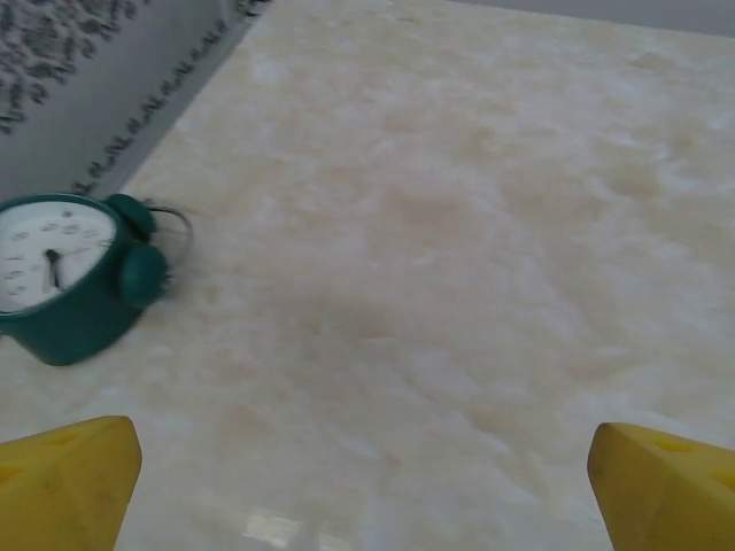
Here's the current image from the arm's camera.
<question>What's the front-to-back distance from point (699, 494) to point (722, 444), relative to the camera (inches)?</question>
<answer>6.2</answer>
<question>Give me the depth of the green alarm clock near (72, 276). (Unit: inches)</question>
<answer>9.3</answer>
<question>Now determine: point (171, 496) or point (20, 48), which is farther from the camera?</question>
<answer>point (20, 48)</answer>
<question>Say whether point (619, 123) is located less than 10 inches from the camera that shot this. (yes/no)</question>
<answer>no</answer>
